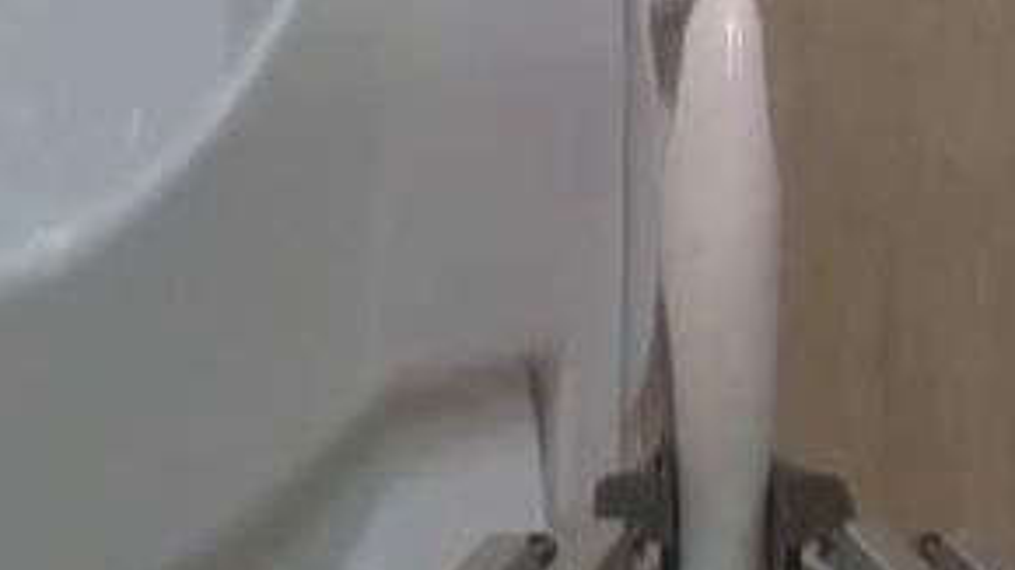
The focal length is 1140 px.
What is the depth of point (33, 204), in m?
0.296
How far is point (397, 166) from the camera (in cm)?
29.1
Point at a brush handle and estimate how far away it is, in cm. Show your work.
Pixel: (715, 312)
Edge pixels: (666, 305), (778, 305)
Apparent size = 778 - 666 = 112 px
Actual size ~ 1.8 cm
Depth = focal length * actual size / apparent size = 1140 * 1.8 / 112 = 18.3 cm
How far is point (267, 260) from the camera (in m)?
0.270
